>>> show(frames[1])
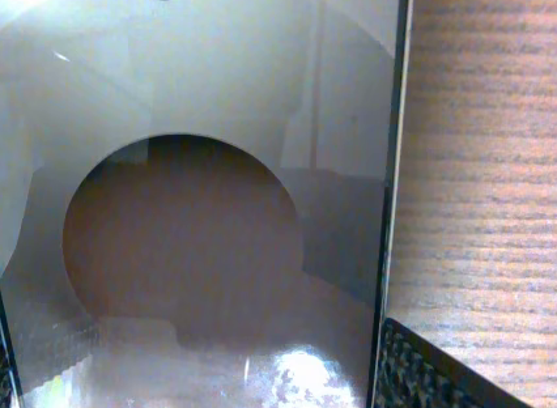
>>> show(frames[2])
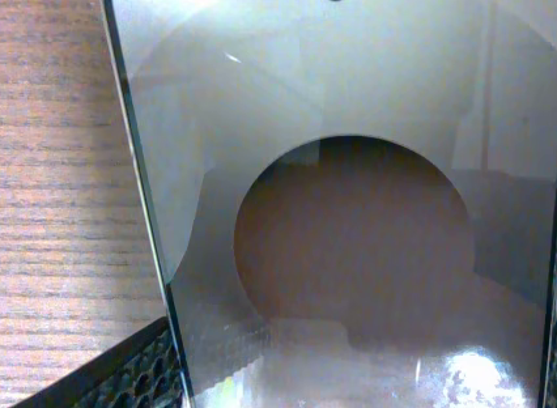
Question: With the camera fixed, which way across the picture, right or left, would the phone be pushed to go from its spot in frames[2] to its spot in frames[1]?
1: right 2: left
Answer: 2

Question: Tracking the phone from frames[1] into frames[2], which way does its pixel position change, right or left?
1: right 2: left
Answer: 1

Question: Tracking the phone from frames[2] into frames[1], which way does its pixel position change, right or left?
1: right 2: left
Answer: 2

